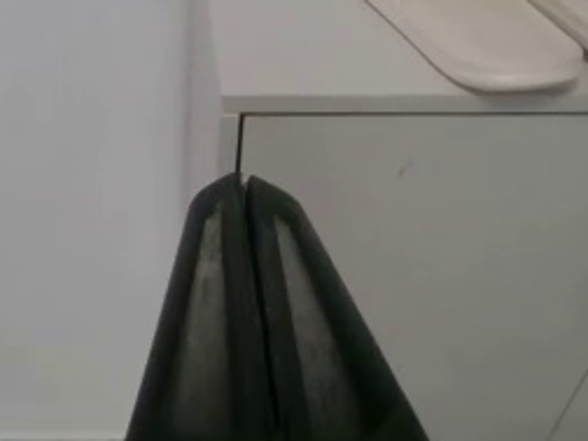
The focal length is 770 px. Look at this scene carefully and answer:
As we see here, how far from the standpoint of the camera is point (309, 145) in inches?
13.46

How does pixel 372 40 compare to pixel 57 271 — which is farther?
pixel 57 271

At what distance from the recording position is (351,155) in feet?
1.15

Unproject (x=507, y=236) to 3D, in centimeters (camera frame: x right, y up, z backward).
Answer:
(10.4, -0.8, -40.2)

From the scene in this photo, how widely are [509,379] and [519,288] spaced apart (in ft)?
0.27

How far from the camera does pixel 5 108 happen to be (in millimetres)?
586

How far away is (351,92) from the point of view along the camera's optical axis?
332 millimetres

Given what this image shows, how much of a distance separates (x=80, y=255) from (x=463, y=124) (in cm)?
43.7

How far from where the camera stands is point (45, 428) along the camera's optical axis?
84.4 centimetres

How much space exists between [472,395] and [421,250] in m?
0.14

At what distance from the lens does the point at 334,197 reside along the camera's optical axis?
364 mm

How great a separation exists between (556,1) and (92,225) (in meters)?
0.43

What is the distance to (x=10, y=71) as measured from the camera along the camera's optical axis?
0.57 metres

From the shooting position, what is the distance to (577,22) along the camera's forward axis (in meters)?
0.38

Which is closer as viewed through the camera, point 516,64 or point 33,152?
point 516,64

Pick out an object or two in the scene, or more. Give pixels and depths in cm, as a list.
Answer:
- cabinet [463, 248]: 40.3 cm

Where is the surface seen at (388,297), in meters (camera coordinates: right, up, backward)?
(0.047, -0.041, -0.417)

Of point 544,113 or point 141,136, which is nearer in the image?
point 544,113
